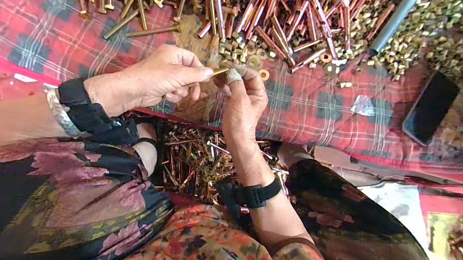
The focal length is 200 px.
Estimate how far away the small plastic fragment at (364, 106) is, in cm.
42.9
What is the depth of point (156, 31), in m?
0.384
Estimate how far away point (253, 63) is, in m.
0.410
